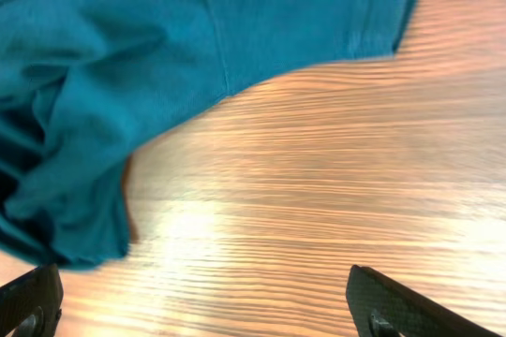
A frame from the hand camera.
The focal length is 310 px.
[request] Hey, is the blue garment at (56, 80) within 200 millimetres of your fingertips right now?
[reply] No
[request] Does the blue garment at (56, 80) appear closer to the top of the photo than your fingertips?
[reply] Yes
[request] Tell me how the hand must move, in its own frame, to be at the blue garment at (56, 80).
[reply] 139 millimetres left, 30 millimetres up, 205 millimetres forward
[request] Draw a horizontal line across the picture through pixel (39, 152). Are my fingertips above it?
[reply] No
